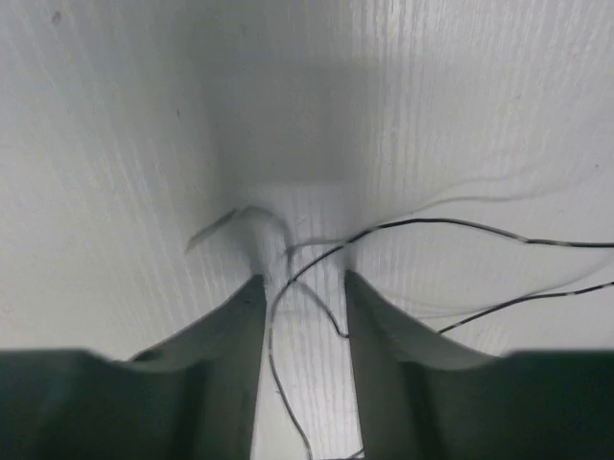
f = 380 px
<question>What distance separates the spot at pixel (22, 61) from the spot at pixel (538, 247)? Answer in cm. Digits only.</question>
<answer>17.9</answer>
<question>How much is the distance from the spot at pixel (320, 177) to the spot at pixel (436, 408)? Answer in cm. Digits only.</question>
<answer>8.5</answer>
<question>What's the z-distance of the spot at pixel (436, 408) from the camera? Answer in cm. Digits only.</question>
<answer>5.2</answer>
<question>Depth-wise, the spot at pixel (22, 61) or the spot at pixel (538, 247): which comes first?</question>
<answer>spot at pixel (22, 61)</answer>
